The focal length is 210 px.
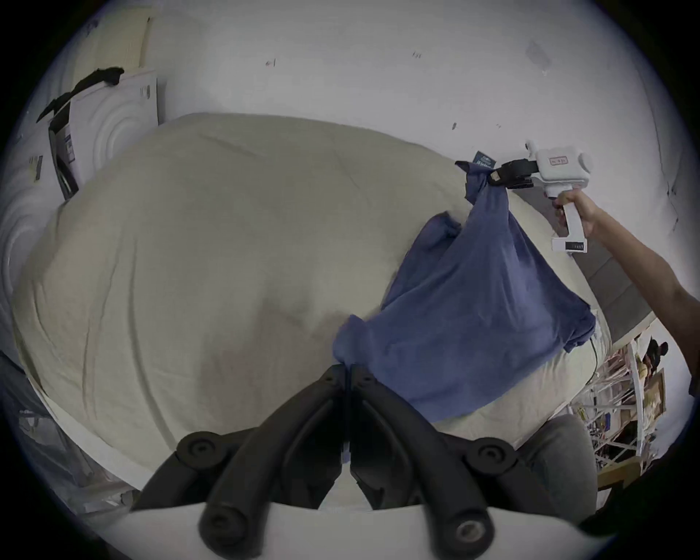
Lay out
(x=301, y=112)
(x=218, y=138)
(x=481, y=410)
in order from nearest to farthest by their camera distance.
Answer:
(x=481, y=410), (x=218, y=138), (x=301, y=112)

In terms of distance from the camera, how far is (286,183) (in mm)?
312

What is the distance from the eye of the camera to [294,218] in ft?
0.87

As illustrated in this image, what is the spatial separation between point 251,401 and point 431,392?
15.3 cm

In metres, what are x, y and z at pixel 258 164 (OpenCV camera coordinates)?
(-0.179, -0.227, 0.335)

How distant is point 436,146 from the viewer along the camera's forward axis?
923mm

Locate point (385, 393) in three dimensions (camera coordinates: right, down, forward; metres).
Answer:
(0.015, 0.049, 0.081)

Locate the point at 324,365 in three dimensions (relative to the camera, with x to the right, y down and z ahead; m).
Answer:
(-0.022, 0.073, 0.170)

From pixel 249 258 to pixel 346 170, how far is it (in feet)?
0.98

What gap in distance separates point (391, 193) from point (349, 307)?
0.924 feet

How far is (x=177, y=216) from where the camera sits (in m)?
0.21

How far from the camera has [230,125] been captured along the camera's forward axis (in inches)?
19.14

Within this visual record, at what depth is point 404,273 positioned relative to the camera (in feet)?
0.81

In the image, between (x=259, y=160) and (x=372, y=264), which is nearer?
(x=372, y=264)

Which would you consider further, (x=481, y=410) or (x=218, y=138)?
(x=218, y=138)

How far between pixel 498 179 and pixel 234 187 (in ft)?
1.64

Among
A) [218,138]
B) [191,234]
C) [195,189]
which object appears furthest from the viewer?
[218,138]

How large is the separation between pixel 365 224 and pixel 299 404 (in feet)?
0.87

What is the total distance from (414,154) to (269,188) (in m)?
0.64

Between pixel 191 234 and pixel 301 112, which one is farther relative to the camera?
pixel 301 112

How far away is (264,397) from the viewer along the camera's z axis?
0.463ft

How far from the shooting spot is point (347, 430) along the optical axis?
0.284ft

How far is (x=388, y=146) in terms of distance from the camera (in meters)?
0.65
